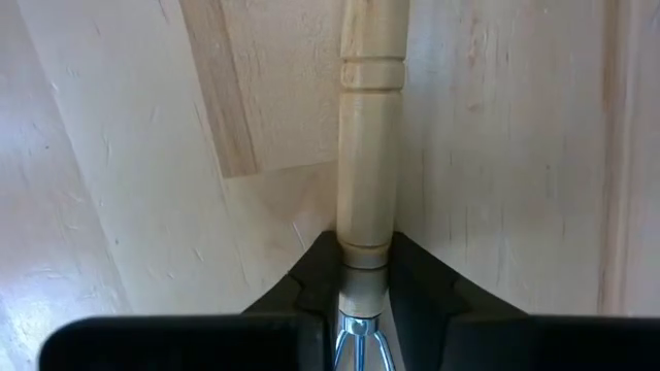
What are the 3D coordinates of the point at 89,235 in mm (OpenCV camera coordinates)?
(-69, 13, 94)

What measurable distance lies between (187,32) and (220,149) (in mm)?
29

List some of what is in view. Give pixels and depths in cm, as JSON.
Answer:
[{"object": "light turned-wood tool handle", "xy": [368, 134], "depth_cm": 8.3}]

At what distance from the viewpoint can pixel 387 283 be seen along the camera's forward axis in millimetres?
96

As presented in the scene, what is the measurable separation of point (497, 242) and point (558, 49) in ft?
0.17

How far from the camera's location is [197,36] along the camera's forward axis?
0.262 ft

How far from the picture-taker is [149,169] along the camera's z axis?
0.09 meters

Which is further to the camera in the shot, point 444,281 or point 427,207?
point 427,207

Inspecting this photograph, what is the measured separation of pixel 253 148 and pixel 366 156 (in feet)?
0.10

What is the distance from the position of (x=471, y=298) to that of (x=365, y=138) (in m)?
0.04

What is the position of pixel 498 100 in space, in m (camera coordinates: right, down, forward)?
(0.043, -0.023, 0.086)

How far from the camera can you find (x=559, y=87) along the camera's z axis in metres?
0.09

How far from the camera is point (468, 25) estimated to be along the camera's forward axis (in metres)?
0.08

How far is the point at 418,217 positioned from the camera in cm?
9.4

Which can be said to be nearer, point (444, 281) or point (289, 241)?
point (444, 281)

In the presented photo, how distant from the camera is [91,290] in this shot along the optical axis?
0.10 metres

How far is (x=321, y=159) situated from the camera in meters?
0.09
